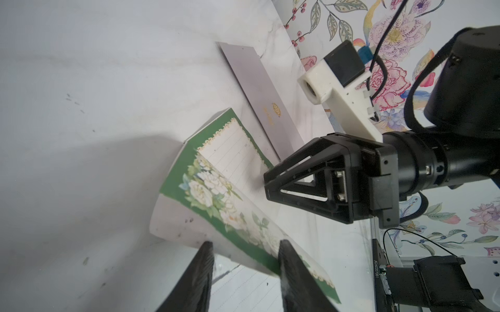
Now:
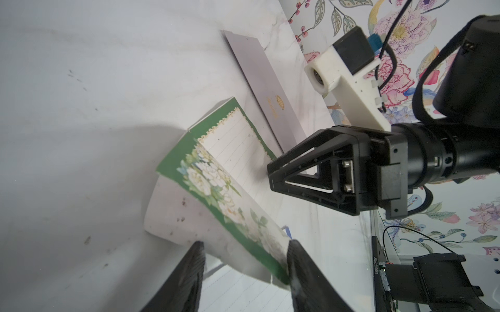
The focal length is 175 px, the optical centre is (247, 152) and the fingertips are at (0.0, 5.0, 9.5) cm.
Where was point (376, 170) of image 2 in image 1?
[368, 181]
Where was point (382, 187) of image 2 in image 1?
[374, 197]
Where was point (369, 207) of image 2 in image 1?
[363, 216]
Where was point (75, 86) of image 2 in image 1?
[73, 109]
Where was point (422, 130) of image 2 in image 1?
[413, 139]
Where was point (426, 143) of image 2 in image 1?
[417, 151]
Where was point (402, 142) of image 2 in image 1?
[392, 153]
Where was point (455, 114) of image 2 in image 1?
[444, 123]
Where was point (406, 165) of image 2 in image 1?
[397, 175]
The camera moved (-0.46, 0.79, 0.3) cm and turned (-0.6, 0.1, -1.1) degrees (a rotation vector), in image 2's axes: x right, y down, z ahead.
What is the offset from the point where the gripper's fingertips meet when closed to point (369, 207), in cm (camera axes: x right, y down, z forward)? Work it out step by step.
Same point in image 1: (363, 216)
Lens distortion: small
Without the rotation = (363, 216) rotated by (0.6, -0.1, 1.1) degrees = (361, 216)
Disparity in y = 216 − 207 = 9 px, too small to triangulate
Estimated depth ≈ 14.6 cm
Right of the camera ≈ 10.1 cm
Down from the camera ≈ 4.3 cm
Offset = (right, down, depth) − fingertips = (10.1, 4.3, 14.6) − (0.0, 5.0, 9.5) = (10.1, -0.7, 5.1) cm
Between the fingers? no
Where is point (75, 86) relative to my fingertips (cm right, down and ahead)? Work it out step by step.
Same point in image 1: (73, 109)
Lens distortion: small, but non-square pixels can throw off triangulation
Estimated depth ≈ 9.4 cm
Right of the camera ≈ -9.3 cm
Down from the camera ≈ -3.3 cm
Offset = (right, down, depth) − fingertips = (-9.3, -3.3, 9.4) − (0.0, 5.0, 9.5) = (-9.3, -8.3, -0.1) cm
Between the fingers? no
